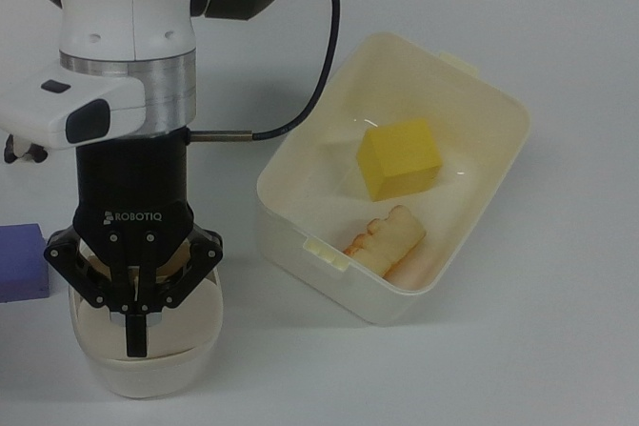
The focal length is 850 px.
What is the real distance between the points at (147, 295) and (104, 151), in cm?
12.0
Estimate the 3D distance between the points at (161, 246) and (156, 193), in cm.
5.2
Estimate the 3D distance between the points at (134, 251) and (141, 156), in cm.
8.2
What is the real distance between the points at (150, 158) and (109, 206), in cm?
4.2
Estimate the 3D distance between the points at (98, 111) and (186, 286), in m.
0.157
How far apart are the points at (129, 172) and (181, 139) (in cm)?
4.2
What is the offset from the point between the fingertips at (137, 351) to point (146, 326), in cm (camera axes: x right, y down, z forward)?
0.7, -2.1, -1.7
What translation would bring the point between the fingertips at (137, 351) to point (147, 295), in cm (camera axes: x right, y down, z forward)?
0.9, -4.4, -3.2
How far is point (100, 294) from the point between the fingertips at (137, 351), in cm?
6.0
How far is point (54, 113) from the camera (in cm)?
48.4
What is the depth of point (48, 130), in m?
0.485
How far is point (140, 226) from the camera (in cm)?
58.4
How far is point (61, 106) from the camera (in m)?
0.490
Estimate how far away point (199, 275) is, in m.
0.597
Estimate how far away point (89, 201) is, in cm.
56.0
